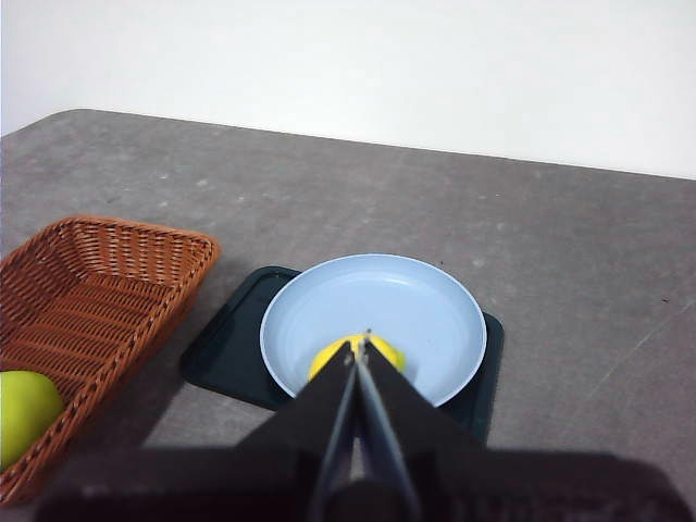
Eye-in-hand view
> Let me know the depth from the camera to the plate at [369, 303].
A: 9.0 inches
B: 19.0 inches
B
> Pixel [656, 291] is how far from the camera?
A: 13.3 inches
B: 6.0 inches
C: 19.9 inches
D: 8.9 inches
C
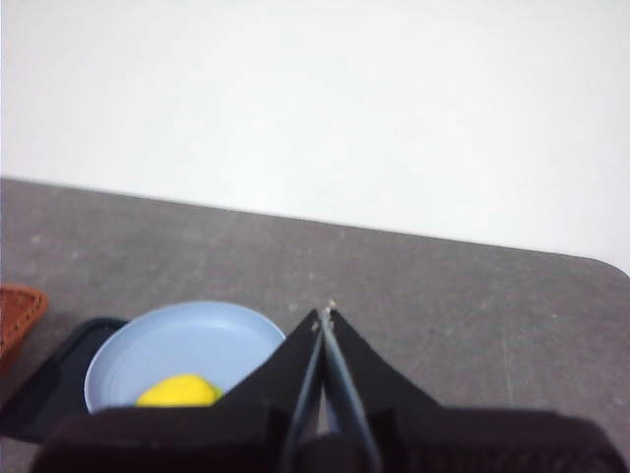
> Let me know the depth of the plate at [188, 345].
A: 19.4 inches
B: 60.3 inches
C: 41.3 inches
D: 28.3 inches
A
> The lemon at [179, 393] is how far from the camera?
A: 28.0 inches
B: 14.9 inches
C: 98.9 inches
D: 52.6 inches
B
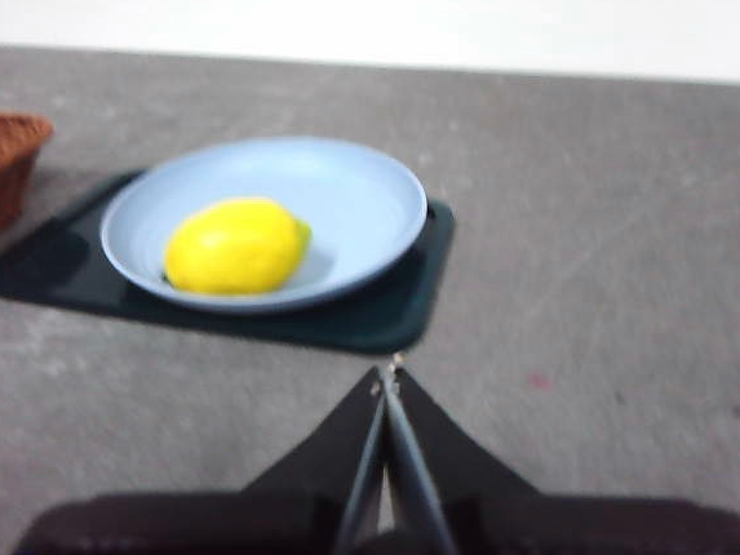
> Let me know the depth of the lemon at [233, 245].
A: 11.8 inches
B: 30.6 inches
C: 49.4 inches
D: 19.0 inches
A
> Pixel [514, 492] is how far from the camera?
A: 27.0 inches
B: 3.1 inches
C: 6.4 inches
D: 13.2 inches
B
